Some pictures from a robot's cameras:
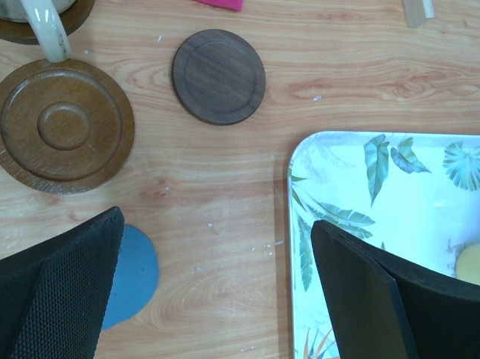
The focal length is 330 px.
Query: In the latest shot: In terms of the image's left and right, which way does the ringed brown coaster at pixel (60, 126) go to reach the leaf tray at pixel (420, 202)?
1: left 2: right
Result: 2
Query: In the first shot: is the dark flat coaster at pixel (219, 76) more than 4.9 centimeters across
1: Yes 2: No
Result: 1
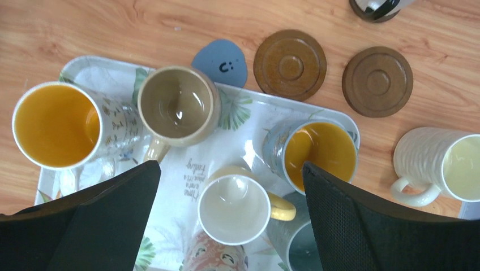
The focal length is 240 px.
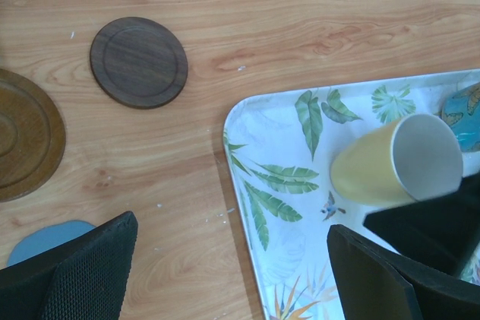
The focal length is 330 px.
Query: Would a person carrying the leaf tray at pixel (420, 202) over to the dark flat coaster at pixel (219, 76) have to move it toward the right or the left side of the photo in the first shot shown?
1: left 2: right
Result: 1
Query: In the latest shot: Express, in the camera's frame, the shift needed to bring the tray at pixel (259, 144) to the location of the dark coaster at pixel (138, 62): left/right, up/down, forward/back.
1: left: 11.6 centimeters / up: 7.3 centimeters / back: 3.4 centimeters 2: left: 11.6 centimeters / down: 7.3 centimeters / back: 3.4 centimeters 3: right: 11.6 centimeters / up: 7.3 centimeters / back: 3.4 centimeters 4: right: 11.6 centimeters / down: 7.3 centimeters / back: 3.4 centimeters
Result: 1
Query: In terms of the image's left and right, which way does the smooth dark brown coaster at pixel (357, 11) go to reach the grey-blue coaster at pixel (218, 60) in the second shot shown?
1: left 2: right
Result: 1
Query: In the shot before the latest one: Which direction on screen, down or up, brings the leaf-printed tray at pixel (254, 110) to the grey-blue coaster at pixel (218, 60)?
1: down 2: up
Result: 2
